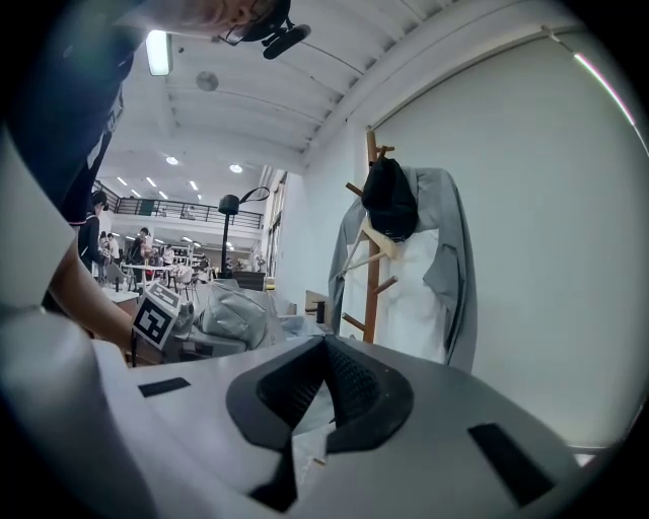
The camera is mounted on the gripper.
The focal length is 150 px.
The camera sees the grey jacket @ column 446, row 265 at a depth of 0.236 metres.
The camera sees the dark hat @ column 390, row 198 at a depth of 0.365 metres.
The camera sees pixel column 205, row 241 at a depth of 5.074 metres.
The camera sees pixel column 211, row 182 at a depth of 4.535 metres.
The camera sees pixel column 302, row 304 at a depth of 1.671 metres.
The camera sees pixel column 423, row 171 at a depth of 0.331 metres.
